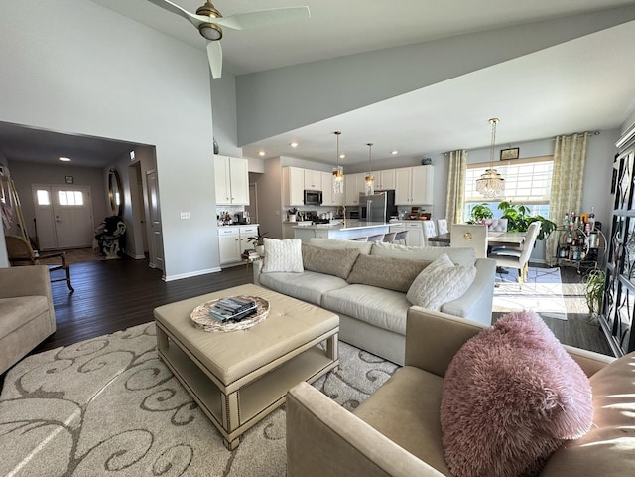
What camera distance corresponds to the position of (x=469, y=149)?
252 inches

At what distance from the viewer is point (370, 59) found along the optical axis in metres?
3.72

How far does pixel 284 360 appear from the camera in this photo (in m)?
1.54

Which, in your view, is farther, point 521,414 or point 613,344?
point 613,344

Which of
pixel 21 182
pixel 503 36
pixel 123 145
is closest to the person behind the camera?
pixel 503 36

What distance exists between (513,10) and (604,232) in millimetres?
4910

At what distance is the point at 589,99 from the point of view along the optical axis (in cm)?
352

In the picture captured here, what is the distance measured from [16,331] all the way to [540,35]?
5.25 m

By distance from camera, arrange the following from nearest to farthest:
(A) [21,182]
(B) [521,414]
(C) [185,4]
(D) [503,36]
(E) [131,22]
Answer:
(B) [521,414], (D) [503,36], (C) [185,4], (E) [131,22], (A) [21,182]

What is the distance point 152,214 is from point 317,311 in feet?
15.8

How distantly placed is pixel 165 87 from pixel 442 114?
4.53 m

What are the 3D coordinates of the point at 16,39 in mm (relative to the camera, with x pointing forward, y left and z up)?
(3135, 3609, 2384)

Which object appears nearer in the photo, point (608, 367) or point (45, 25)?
point (608, 367)

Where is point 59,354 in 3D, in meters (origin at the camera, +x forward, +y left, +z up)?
(2.25, 2.22, -0.99)

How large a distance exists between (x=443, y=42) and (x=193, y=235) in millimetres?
4739

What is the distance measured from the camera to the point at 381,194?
24.3 feet

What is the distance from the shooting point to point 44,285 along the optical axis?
2445mm

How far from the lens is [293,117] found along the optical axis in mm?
4742

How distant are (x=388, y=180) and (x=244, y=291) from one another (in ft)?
20.5

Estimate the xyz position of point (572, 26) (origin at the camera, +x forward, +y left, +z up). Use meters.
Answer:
(2.35, -2.30, 1.91)

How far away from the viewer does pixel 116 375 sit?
196 cm

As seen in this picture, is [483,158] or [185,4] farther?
[483,158]

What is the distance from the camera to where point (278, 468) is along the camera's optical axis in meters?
1.26
